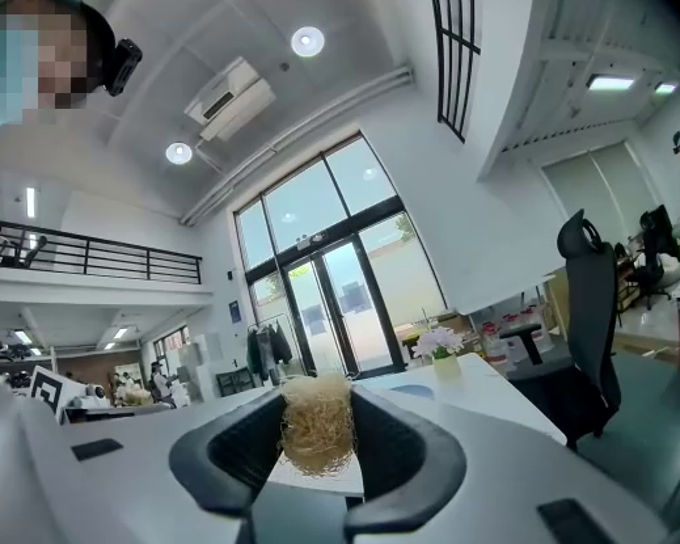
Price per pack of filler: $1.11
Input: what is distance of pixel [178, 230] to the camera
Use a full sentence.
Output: The z-distance from the camera to pixel [178, 230] is 398 cm.
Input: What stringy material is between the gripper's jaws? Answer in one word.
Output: Fibers
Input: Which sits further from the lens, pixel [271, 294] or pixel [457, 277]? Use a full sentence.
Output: Of pixel [457, 277] and pixel [271, 294], the one farther from the camera is pixel [271, 294].
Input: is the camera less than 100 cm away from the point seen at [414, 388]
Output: Yes
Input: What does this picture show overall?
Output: A dark gripper holds a tangled, straw-coloured bundle over a white table in a bright, high-ceilinged workspace with an upper level, tall windows and an office chair.
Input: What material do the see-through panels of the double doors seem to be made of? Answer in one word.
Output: Glass
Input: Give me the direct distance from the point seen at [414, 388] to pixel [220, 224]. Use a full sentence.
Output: Measured in 3D, the distance from the point seen at [414, 388] to pixel [220, 224] is 504 cm.
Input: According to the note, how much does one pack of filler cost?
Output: One pack of filler costs $1.11.
